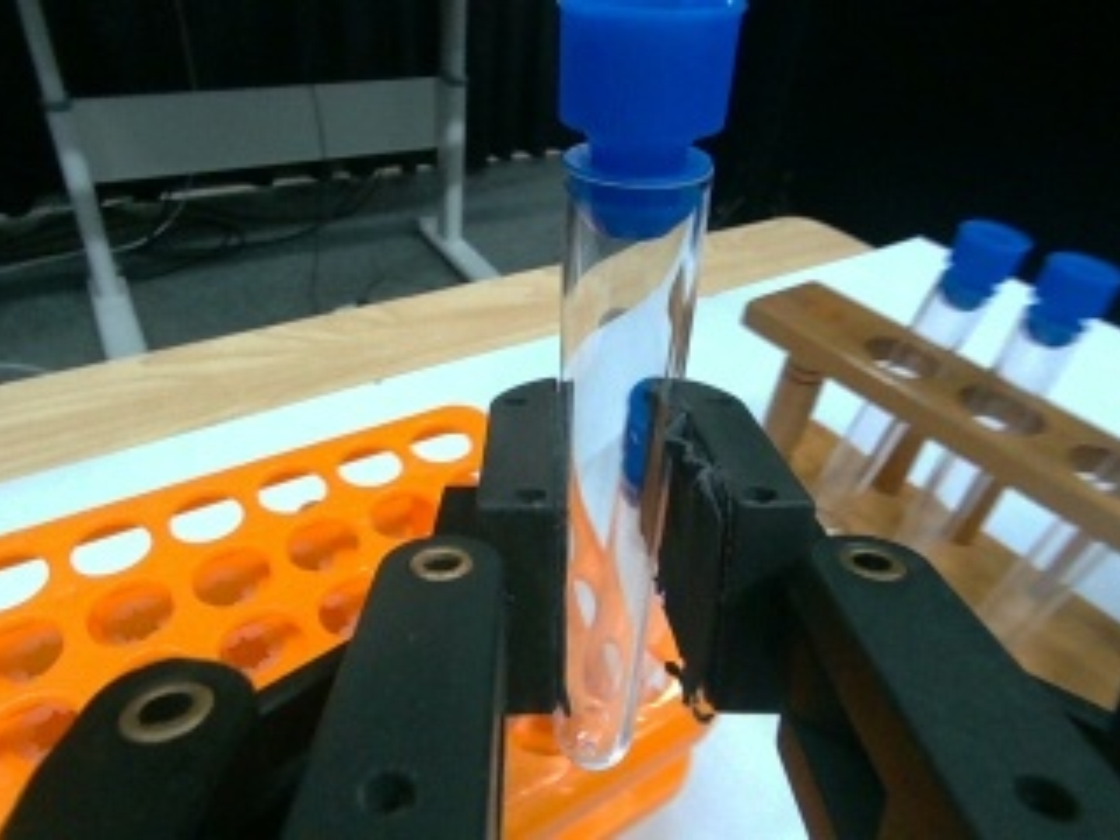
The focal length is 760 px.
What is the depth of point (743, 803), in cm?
19.7
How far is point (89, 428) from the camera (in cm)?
32.0
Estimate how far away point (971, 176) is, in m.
1.04
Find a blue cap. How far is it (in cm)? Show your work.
Position in the image: (1076, 285)
Endpoints: (1048, 346), (1093, 255)
Apparent size = √((1093 − 1048)² + (346 − 255)²) = 102 px
Physical size ≈ 2.3 cm
Depth = focal length × physical size ÷ apparent size = 760 × 2.3 ÷ 102 = 17.1 cm
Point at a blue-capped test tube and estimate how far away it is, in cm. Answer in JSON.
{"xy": [645, 50], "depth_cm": 5.3}
